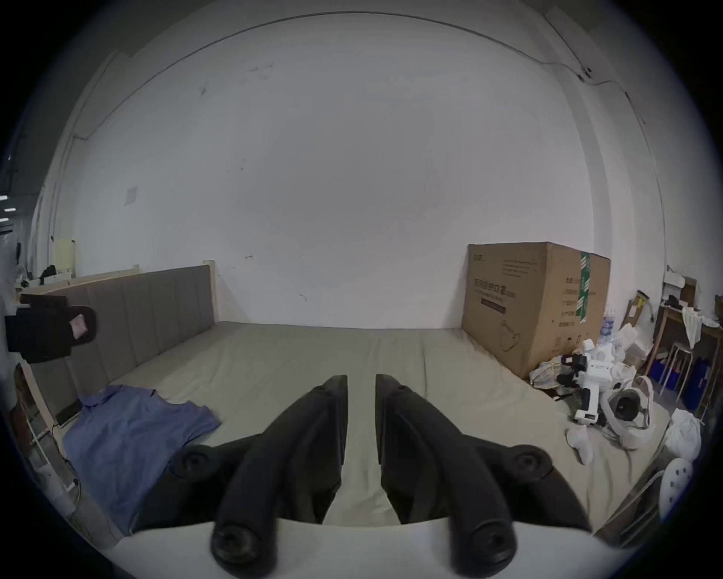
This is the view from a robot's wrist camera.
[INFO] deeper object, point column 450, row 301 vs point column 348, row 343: Point column 450, row 301
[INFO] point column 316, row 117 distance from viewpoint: 38.5 inches
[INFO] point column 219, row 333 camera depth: 38.0 inches
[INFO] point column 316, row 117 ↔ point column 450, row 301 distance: 53.2 inches
